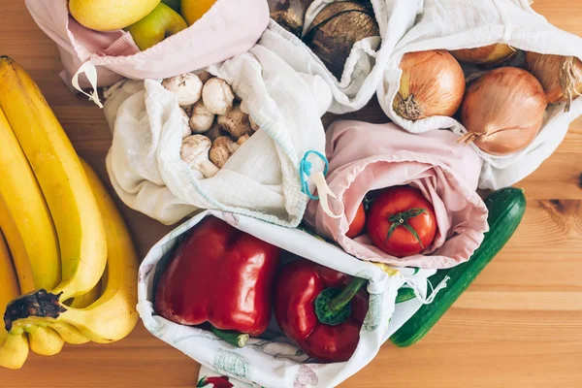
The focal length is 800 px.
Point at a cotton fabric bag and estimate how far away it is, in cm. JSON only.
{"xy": [244, 170], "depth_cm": 67.1}
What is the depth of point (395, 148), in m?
0.687
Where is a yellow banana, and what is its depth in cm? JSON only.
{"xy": [114, 292], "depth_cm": 68.6}
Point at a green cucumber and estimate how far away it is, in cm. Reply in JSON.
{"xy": [468, 271], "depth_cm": 72.3}
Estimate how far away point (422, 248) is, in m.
0.678
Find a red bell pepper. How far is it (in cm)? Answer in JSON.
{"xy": [220, 281], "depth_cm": 67.7}
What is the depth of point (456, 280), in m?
0.725
